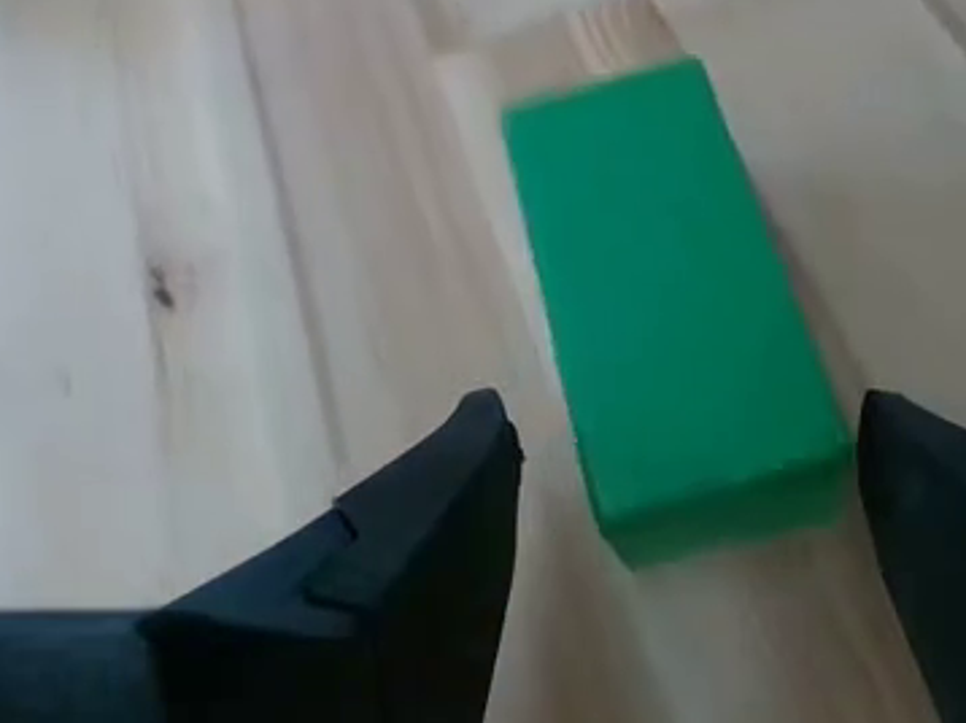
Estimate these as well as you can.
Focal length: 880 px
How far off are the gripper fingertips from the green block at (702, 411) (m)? The green block at (702, 411) is 0.012 m away.
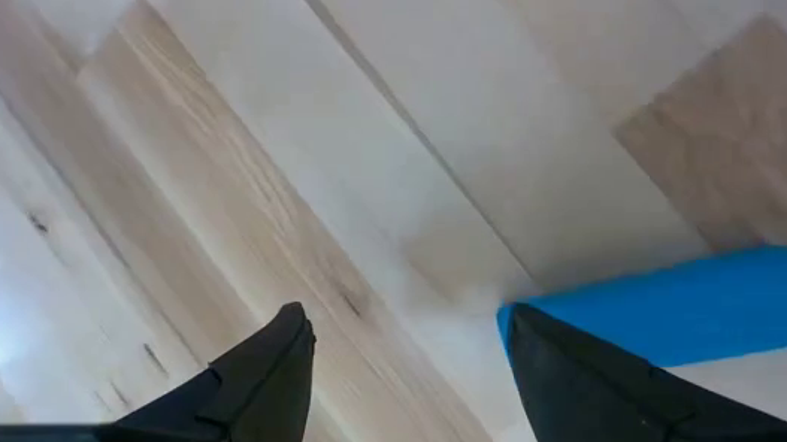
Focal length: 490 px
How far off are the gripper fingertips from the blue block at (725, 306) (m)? The blue block at (725, 306) is 0.086 m away.
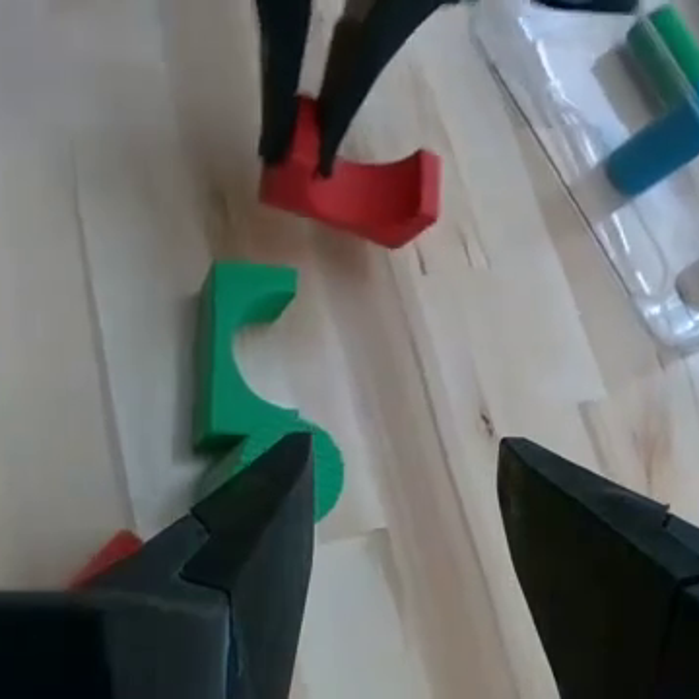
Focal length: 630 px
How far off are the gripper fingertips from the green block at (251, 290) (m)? The green block at (251, 290) is 0.119 m away.
